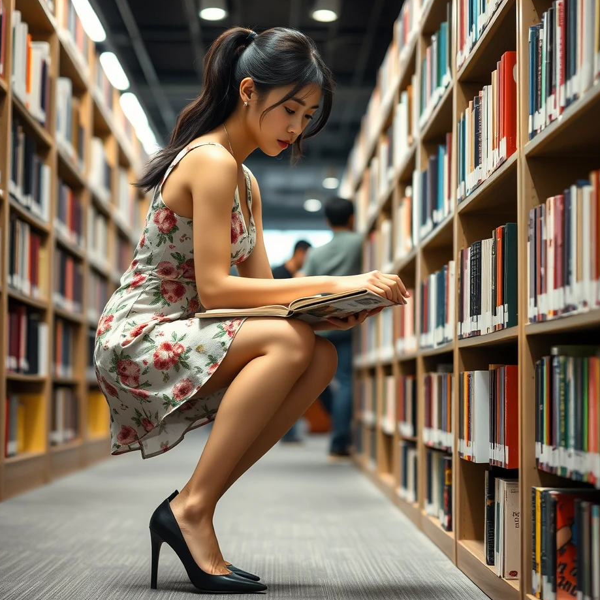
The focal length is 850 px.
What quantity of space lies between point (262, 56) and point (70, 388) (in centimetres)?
328

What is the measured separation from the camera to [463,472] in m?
2.11

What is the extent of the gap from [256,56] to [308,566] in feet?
3.85

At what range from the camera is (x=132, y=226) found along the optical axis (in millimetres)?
6552

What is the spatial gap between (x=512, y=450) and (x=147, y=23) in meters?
5.45

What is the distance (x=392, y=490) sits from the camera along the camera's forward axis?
3350 millimetres

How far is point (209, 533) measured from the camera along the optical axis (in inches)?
64.3

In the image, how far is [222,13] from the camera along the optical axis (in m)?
5.69

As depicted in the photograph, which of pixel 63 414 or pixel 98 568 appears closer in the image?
pixel 98 568

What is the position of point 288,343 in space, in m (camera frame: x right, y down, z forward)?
(-0.02, 0.09, 1.66)

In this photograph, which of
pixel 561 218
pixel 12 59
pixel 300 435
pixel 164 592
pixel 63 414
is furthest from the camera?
pixel 300 435

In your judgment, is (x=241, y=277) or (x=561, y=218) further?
(x=241, y=277)

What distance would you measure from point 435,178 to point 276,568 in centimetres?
133

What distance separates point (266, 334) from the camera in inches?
65.5

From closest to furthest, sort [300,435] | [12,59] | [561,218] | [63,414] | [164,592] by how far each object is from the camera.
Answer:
[561,218]
[164,592]
[12,59]
[63,414]
[300,435]

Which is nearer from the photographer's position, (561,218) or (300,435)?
(561,218)

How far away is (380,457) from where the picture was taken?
400 cm

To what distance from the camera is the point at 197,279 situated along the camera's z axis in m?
1.71

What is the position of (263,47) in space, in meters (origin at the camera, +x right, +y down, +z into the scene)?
(-0.08, -0.54, 1.82)

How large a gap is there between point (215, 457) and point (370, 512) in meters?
1.51

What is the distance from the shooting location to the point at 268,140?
1.84 metres

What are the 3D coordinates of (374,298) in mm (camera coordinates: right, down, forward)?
(140, -4, 1597)

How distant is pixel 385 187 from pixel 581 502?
2.90m
